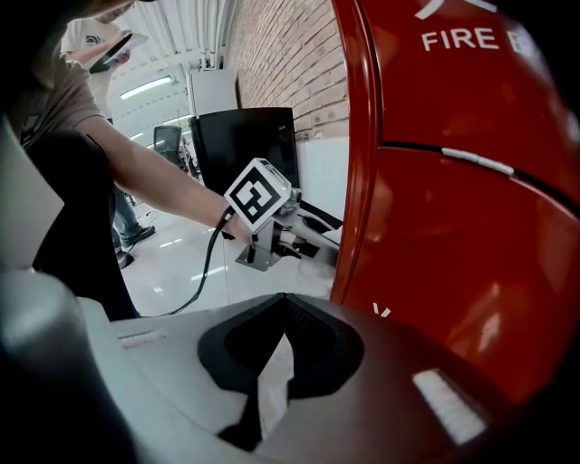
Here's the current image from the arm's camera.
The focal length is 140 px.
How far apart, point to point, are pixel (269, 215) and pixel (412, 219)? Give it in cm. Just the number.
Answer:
13.4
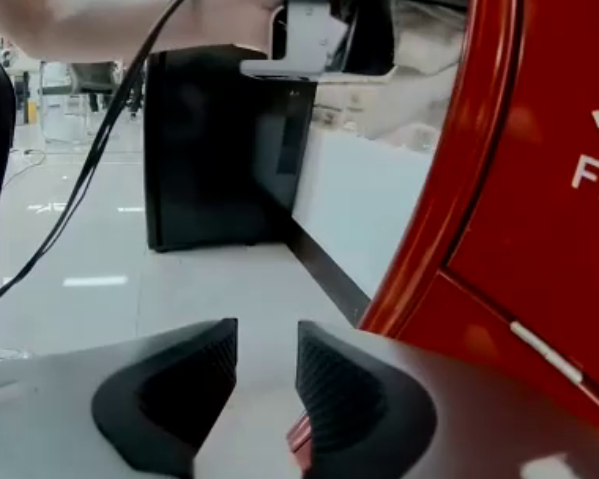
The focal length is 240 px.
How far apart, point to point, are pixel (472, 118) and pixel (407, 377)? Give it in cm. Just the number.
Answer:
10.4
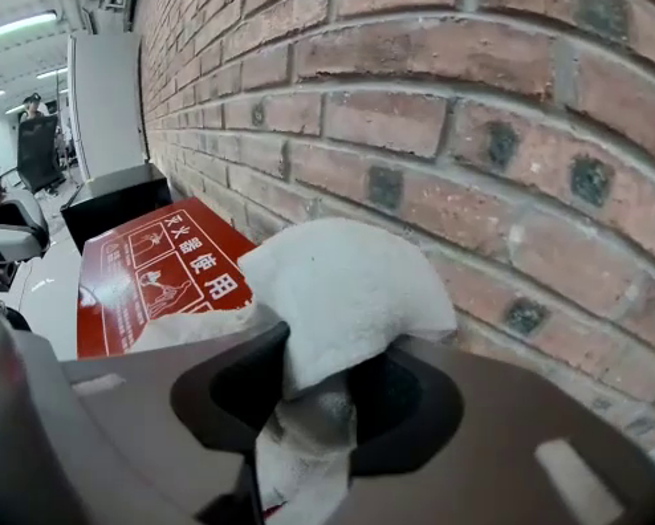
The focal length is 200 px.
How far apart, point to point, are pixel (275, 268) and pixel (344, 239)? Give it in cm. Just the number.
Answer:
3.8
